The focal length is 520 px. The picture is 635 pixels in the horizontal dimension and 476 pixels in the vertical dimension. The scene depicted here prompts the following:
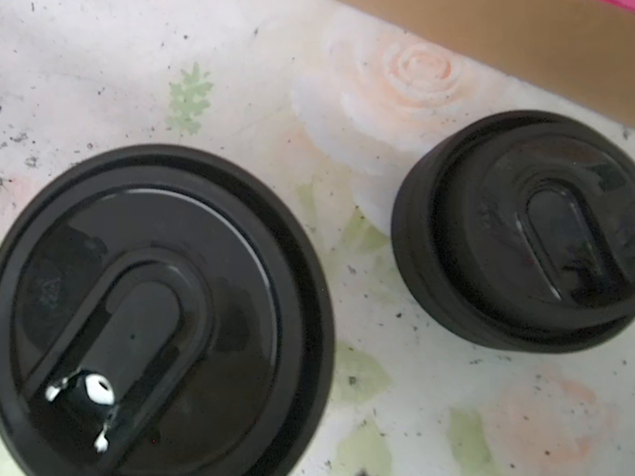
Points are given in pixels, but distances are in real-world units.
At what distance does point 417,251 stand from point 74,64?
179 millimetres

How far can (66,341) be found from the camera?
4.15 inches

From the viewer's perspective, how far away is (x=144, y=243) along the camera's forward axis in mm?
114

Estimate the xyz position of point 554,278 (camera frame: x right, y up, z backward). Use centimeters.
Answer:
(7.9, -1.2, -22.8)

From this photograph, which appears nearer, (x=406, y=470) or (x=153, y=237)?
(x=153, y=237)

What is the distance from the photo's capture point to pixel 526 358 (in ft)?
0.856

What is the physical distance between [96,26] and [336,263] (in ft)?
0.531

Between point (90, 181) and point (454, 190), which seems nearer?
point (90, 181)

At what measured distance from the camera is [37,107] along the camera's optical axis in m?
0.231

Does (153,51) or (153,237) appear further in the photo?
(153,51)

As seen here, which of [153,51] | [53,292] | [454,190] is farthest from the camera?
[153,51]

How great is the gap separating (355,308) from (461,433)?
0.061 meters

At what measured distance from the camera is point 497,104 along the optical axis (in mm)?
277

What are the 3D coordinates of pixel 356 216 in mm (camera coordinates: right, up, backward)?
(14, 9, -256)

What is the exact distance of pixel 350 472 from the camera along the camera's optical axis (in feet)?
0.785

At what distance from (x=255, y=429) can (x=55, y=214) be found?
6.3 centimetres

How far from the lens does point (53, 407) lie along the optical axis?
0.103 meters

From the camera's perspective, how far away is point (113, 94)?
0.789ft

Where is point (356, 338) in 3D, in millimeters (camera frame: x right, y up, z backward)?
(13, -40, -248)

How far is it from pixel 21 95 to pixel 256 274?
0.619 ft

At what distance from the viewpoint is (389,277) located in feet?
0.836

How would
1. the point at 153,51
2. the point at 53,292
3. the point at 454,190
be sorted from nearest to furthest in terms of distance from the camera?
the point at 53,292 → the point at 454,190 → the point at 153,51

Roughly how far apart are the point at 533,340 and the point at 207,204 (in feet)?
0.526
